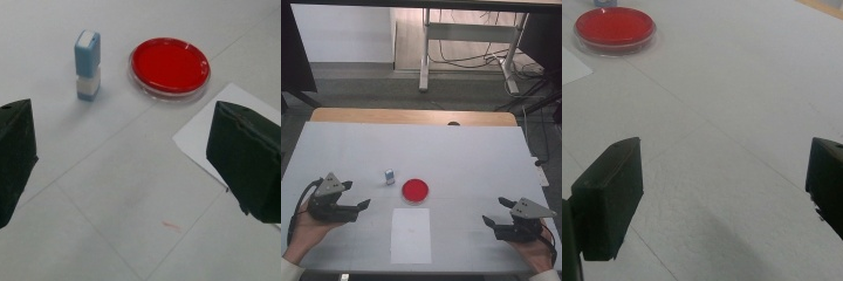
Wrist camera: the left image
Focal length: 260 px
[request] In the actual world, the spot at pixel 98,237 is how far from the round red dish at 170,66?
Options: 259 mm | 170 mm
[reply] 170 mm
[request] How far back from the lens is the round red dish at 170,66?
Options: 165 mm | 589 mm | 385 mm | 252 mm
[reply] 252 mm
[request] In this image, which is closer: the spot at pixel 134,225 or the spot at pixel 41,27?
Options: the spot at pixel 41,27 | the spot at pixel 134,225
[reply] the spot at pixel 134,225
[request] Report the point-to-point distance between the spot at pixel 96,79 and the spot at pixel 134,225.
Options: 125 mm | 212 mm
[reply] 125 mm
